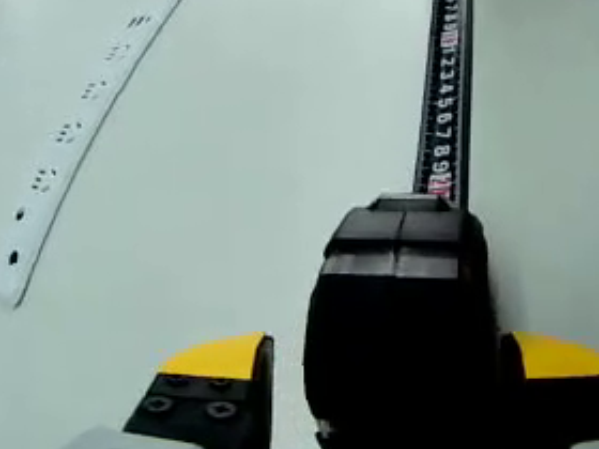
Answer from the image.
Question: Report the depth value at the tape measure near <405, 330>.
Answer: 9.1 cm

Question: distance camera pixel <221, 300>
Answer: 20.9 cm

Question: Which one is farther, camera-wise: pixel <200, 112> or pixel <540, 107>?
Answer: pixel <200, 112>

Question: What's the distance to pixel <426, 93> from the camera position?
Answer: 22.1 cm

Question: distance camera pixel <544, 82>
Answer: 20.9 cm

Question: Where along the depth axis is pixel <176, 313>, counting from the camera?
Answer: 21.3 cm

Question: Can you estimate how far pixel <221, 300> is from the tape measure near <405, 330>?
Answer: 13.3 cm

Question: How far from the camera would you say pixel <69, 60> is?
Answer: 37.4 cm

